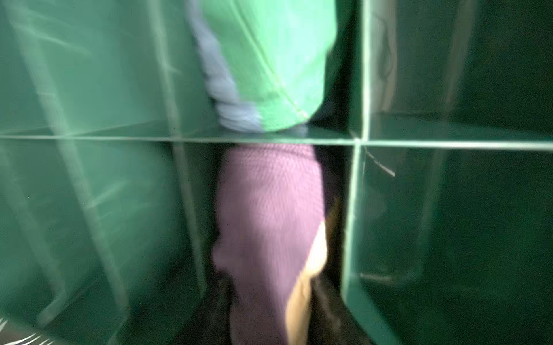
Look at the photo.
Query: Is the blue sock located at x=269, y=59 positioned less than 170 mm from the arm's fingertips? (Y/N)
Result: Y.
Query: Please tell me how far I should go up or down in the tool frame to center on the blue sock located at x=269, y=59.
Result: 88 mm up.
